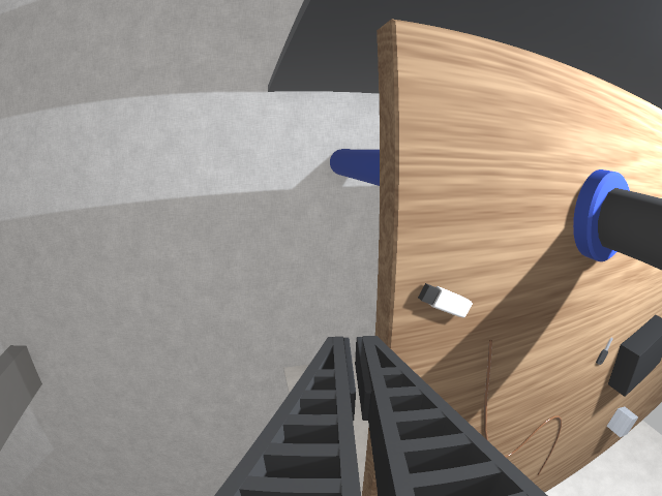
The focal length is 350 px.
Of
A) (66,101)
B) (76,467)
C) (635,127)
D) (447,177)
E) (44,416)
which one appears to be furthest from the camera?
(76,467)

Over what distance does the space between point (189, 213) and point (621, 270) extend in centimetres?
111.6

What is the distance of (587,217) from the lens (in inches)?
9.90

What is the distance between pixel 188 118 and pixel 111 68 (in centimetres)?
33.6

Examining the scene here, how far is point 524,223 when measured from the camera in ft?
0.83

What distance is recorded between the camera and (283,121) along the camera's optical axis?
3.488 ft

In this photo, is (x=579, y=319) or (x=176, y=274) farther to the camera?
(x=176, y=274)

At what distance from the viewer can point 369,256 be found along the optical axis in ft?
4.17

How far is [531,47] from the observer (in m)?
0.45

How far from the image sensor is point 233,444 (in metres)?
1.37

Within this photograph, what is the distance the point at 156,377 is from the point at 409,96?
138.2 centimetres

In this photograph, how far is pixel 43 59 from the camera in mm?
773

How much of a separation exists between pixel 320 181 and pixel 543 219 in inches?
36.96

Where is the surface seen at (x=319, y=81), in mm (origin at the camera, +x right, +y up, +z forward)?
(-31, 463, 886)

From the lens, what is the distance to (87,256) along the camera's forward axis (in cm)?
100.8

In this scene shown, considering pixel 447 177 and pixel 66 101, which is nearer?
pixel 447 177

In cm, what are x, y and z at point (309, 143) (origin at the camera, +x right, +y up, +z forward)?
(-6.9, 34.5, 110.4)
